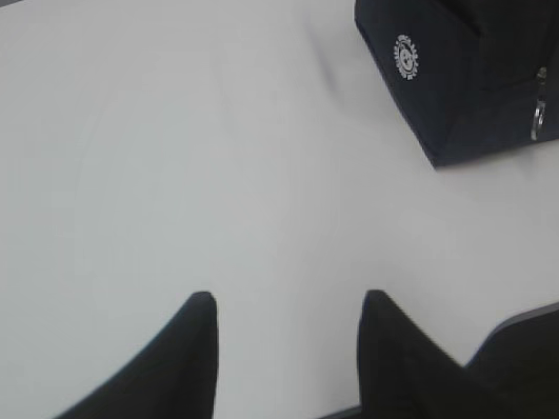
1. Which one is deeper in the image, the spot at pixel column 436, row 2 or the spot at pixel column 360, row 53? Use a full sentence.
Out of the spot at pixel column 360, row 53 and the spot at pixel column 436, row 2, the one further from the camera is the spot at pixel column 360, row 53.
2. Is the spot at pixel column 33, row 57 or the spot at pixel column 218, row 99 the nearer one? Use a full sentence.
Between the spot at pixel column 33, row 57 and the spot at pixel column 218, row 99, the one that comes first in depth is the spot at pixel column 218, row 99.
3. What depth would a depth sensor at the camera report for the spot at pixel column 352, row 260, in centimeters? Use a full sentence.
From the viewpoint of this photo, the spot at pixel column 352, row 260 is 39.5 cm away.
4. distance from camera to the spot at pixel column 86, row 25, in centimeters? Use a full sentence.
The spot at pixel column 86, row 25 appears at a camera distance of 64.3 cm.
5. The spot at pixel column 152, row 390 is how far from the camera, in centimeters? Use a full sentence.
The spot at pixel column 152, row 390 has a depth from the camera of 8.0 cm.
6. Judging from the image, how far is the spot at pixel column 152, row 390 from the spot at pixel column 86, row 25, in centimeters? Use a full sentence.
The distance separating the spot at pixel column 152, row 390 and the spot at pixel column 86, row 25 is roughly 65.8 cm.
